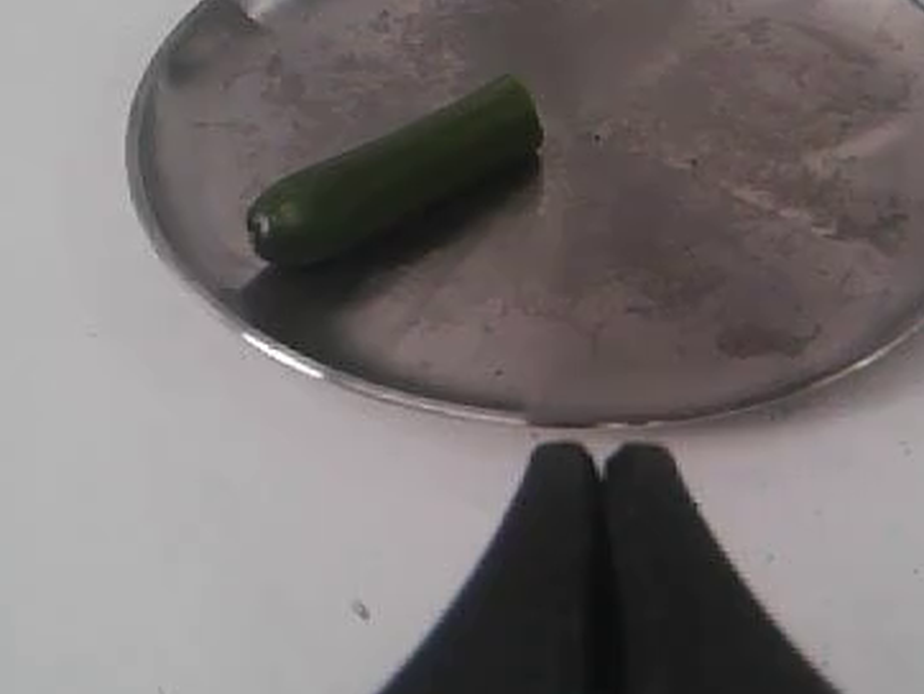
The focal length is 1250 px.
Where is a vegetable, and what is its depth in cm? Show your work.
Location: (399, 167)
Endpoints: (376, 139), (414, 220)
Span in pixels = √((414 - 376)² + (220 - 139)²) = 89 px
Actual span ≈ 2.5 cm
Distance = focal length × actual span / span in pixels = 1250 × 2.5 / 89 = 35.1 cm
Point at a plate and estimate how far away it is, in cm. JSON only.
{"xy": [792, 156], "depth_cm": 38.3}
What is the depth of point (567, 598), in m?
0.088
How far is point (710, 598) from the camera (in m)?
0.088
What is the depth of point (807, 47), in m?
0.430
